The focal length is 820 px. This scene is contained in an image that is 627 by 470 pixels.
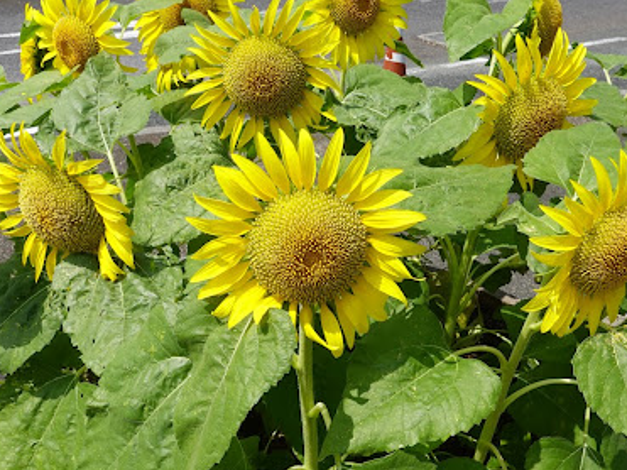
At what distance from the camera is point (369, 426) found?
1357mm

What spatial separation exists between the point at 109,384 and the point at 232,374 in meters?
0.29

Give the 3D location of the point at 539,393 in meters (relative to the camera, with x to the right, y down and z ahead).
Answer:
(0.52, 0.36, 1.83)

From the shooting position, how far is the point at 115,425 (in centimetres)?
149

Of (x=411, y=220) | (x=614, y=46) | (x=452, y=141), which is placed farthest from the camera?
(x=614, y=46)

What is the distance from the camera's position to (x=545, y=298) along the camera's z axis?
1386 millimetres

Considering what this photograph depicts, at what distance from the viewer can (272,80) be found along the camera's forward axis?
5.66ft

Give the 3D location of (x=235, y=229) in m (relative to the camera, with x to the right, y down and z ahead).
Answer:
(-0.12, -0.01, 1.31)

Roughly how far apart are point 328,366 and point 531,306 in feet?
1.62

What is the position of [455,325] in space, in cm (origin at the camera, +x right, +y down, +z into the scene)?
(37, 23, 208)

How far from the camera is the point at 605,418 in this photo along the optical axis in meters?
1.30

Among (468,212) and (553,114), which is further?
(553,114)

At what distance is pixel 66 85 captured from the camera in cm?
198

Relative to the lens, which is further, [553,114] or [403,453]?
[553,114]

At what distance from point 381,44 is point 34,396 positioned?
123 centimetres

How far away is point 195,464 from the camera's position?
3.94 ft

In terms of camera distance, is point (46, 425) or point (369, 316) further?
point (46, 425)

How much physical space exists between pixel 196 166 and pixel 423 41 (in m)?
8.61

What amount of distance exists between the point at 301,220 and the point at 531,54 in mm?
781

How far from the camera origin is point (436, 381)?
56.5 inches

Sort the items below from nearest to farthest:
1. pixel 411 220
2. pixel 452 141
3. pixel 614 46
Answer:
1. pixel 411 220
2. pixel 452 141
3. pixel 614 46

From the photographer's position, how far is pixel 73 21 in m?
2.08

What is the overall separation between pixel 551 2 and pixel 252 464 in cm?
130
